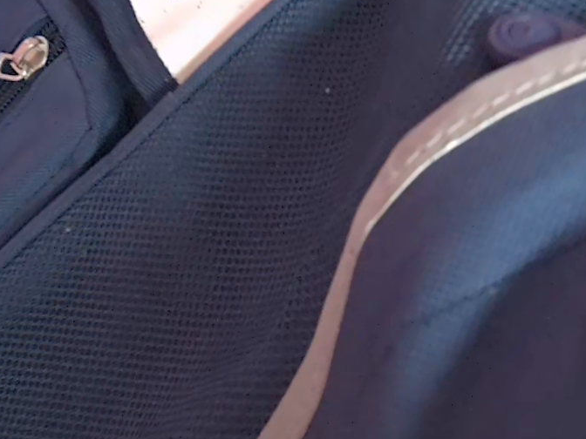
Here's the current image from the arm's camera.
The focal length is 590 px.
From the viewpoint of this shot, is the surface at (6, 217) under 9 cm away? No.
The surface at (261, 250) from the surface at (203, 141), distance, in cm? 3.3
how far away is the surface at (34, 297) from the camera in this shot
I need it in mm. 163
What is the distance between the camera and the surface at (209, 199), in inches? 6.4
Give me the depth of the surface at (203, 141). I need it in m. 0.165
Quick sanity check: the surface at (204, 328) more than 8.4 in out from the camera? No.
